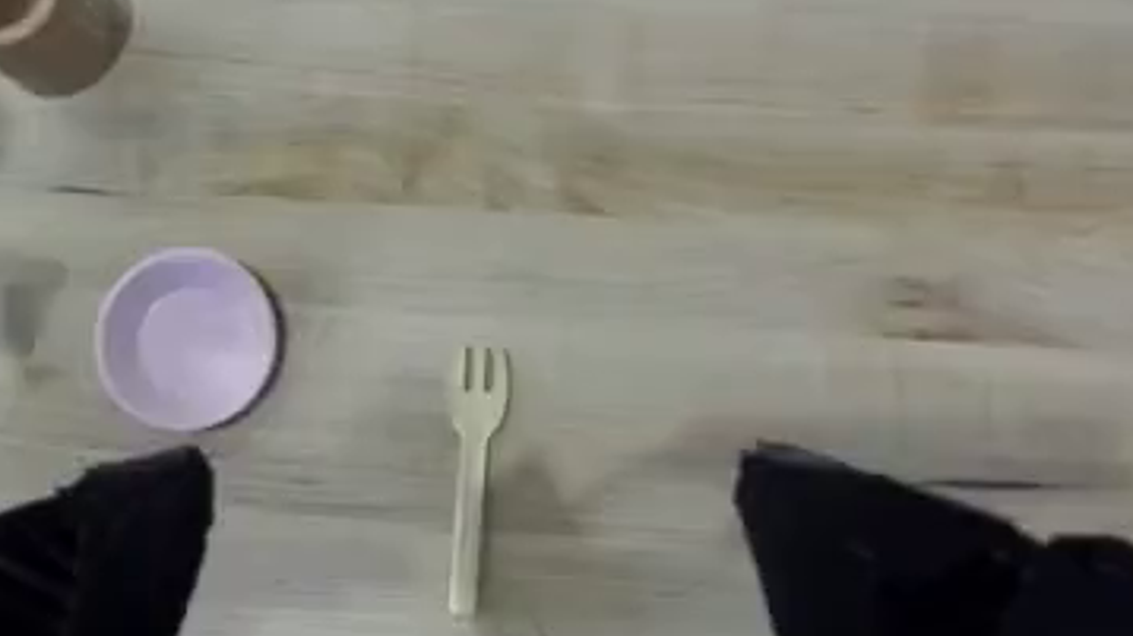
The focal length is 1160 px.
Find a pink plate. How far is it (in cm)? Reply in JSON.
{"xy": [188, 314], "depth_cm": 50.2}
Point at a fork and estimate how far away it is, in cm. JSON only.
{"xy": [476, 384], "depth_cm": 49.3}
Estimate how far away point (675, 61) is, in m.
0.50
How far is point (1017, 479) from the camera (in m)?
0.47
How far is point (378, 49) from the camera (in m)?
0.51
